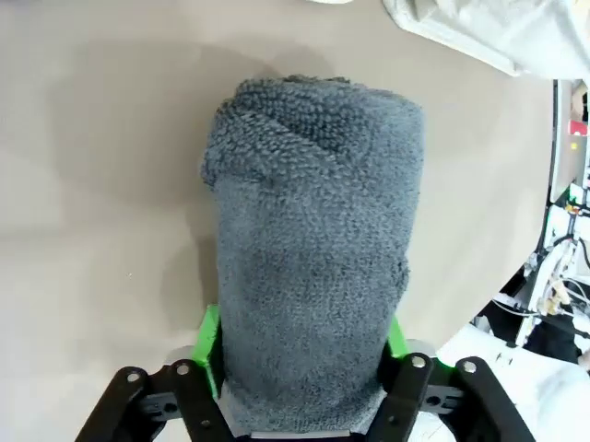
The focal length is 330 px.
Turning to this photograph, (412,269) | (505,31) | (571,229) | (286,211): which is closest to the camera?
(286,211)

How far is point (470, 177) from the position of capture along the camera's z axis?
0.289 m

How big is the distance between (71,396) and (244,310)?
105 mm

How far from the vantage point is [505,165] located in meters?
0.351

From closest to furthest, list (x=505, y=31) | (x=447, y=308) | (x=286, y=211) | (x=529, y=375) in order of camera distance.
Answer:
(x=286, y=211) < (x=505, y=31) < (x=447, y=308) < (x=529, y=375)

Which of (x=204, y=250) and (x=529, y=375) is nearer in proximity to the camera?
(x=204, y=250)

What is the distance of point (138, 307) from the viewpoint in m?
0.131

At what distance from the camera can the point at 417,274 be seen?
26.4 cm

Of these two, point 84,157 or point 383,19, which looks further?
point 383,19

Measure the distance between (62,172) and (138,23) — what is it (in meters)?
0.064

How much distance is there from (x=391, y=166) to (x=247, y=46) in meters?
0.089

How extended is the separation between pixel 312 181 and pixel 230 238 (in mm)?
30

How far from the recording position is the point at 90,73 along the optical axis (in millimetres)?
98

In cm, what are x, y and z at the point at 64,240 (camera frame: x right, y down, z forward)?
(-8.7, 0.6, 10.7)

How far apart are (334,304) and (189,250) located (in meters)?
0.074

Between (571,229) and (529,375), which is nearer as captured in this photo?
(529,375)

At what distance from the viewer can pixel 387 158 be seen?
3.50 inches

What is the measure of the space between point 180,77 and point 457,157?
238mm

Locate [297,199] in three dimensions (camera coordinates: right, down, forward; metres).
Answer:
(0.001, -0.007, 0.086)

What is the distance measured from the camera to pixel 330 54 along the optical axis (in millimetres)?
160

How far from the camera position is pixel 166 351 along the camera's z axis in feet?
0.471

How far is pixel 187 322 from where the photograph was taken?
0.485 feet

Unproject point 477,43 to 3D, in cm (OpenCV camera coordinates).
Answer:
(15.8, -15.8, 22.9)
